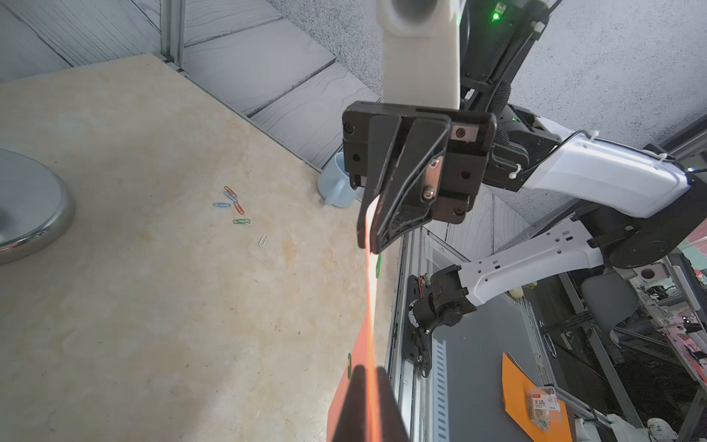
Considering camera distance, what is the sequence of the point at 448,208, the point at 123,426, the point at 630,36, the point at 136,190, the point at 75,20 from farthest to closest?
the point at 630,36 → the point at 75,20 → the point at 136,190 → the point at 123,426 → the point at 448,208

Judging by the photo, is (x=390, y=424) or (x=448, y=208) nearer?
(x=390, y=424)

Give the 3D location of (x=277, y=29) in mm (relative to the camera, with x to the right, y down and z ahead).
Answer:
(-188, -423, 544)

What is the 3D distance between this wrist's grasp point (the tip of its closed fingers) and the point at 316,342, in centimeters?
33.4

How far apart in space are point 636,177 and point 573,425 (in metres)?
0.65

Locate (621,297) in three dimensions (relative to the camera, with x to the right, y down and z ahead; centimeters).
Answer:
(150.6, 34.0, 143.4)

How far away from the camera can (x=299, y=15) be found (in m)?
0.53

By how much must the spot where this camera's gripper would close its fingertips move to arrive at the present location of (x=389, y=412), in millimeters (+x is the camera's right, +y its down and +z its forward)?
(7, -4, -26)

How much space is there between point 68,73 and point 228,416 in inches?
22.38

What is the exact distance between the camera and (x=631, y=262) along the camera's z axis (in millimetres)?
316

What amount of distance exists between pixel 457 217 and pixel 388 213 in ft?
0.26

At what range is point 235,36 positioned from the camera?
22.15 inches

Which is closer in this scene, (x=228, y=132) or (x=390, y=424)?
(x=390, y=424)

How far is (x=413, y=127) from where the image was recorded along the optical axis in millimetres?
143

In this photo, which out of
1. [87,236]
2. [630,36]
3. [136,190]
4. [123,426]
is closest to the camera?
[123,426]

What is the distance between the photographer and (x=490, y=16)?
16.5 centimetres

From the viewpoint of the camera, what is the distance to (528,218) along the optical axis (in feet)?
2.33

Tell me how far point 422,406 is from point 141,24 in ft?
2.93

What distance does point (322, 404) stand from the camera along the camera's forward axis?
356mm

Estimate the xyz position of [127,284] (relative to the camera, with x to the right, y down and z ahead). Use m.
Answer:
(-0.292, 0.058, 0.306)

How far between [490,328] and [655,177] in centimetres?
52.8

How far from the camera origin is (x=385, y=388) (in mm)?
79

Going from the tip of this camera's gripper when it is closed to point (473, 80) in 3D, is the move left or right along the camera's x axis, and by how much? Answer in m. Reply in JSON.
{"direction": "right", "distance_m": 0.088}

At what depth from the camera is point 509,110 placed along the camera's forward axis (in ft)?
0.82

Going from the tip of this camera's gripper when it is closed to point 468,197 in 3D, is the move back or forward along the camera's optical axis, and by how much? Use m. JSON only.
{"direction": "forward", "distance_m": 0.079}

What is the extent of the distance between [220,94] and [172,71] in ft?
0.34

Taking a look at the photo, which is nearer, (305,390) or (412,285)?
(305,390)
